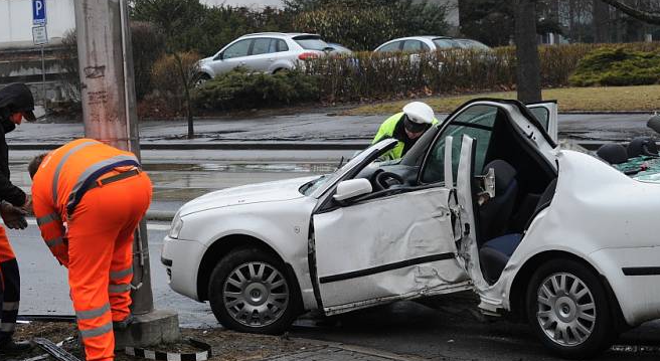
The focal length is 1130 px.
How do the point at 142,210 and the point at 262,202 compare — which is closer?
the point at 142,210

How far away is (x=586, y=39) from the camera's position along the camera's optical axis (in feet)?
253

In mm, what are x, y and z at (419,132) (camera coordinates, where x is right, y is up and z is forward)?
(707, 384, 8957)

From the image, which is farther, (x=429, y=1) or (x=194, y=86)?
(x=429, y=1)

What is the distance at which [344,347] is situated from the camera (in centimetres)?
700

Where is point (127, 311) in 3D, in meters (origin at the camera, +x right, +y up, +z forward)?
(-1.19, -0.77, 6.65)

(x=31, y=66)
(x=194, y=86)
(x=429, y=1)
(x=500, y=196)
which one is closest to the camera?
(x=500, y=196)

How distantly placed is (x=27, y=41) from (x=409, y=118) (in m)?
33.7

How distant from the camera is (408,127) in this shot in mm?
8989

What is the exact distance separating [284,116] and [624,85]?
9162 millimetres

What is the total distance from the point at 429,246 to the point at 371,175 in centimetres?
84

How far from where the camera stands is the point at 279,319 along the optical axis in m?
7.65

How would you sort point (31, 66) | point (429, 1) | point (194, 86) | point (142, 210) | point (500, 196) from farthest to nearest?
point (429, 1), point (31, 66), point (194, 86), point (500, 196), point (142, 210)

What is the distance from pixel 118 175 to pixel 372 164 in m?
2.59

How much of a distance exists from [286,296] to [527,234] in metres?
1.77

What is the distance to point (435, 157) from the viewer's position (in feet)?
25.3

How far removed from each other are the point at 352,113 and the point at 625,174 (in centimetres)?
1899

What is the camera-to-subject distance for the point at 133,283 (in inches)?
269

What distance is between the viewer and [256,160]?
64.7 feet

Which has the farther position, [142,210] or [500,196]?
[500,196]

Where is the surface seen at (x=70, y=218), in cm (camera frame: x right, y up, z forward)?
(-138, -20, 605)

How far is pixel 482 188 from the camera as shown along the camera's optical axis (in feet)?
24.6

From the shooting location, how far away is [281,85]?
2735 centimetres
